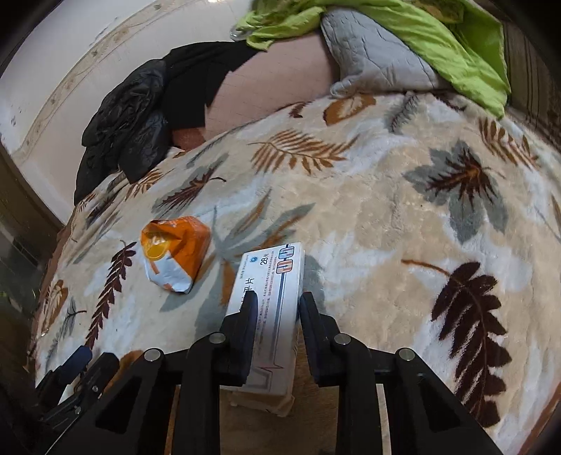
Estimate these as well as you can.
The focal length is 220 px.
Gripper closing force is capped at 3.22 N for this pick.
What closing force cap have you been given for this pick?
3.22 N
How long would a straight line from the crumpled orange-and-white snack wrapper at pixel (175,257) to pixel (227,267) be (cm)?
4.6
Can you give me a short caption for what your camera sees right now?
A black gripper reaches toward a small box on a leaf-patterned sheet, with a crumpled wrapper nearby.
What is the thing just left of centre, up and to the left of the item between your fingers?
A crumpled wrapper
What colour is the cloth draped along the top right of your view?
Bright lime green
